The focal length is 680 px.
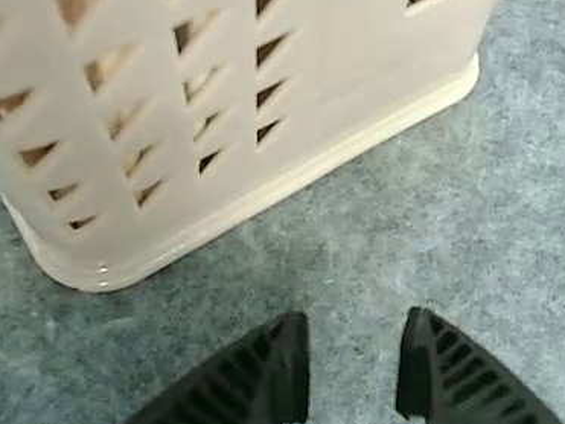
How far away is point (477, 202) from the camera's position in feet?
0.62

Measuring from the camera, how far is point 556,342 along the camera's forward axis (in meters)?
0.17

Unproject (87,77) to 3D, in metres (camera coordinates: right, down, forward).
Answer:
(-0.031, -0.021, 0.113)

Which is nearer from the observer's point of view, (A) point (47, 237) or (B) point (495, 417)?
(B) point (495, 417)

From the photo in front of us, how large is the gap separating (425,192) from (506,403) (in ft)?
0.32

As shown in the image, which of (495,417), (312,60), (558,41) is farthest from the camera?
(558,41)

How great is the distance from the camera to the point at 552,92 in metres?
0.21

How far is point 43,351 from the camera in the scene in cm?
17.1

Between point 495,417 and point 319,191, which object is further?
point 319,191

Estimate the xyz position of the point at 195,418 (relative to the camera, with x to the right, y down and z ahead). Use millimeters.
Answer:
(-12, 29, 99)

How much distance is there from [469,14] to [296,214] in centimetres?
6.9

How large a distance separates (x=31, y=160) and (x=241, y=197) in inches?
2.66

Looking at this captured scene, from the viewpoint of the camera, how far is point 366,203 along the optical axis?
189mm

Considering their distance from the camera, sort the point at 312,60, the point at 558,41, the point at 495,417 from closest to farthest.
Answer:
the point at 495,417 → the point at 312,60 → the point at 558,41

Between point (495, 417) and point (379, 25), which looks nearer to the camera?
point (495, 417)

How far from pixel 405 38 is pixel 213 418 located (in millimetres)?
102

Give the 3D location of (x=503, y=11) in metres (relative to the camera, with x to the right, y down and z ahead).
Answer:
(0.073, -0.067, 0.223)

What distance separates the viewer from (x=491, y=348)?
17.2cm

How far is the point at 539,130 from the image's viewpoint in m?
0.20

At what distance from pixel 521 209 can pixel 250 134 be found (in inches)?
3.29

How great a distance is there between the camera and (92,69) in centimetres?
11.4

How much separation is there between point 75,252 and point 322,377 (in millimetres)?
65

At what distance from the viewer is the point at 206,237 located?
18.1cm
